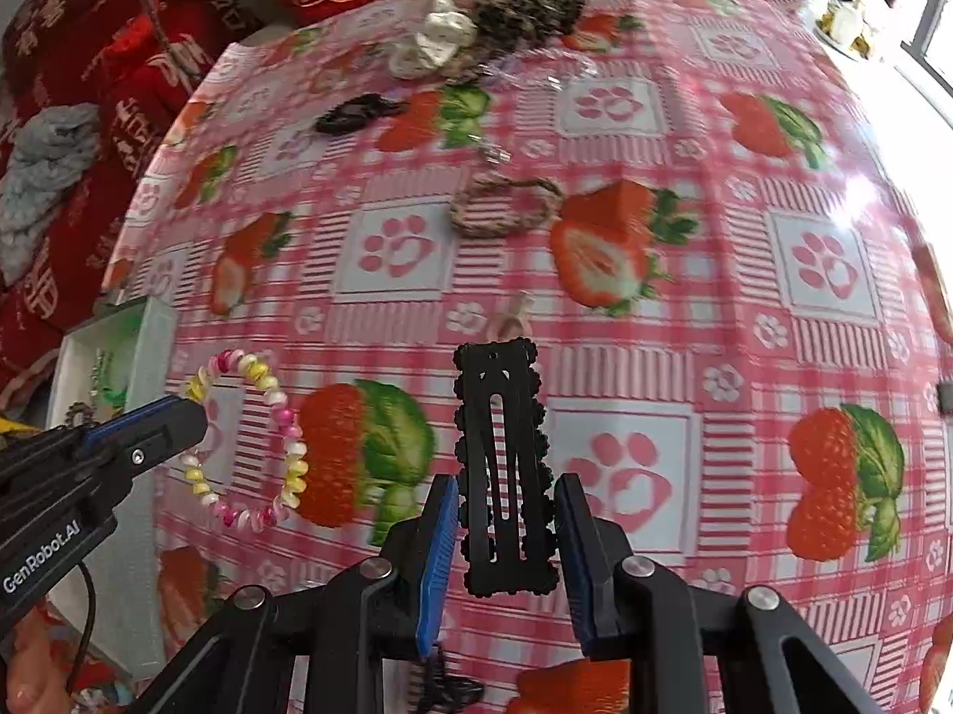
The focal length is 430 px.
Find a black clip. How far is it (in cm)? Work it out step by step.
Position in the image: (505, 463)
Edge pixels: (497, 342), (511, 594)
Size in the image = √((511 - 497)² + (594 - 342)²) = 252 px
True size ≈ 7.9 cm
Distance from the camera = focal length · true size / size in the image = 430 · 7.9 / 252 = 13.5 cm
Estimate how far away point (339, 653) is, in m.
0.053
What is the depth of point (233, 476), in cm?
21.4
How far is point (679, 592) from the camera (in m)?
0.065
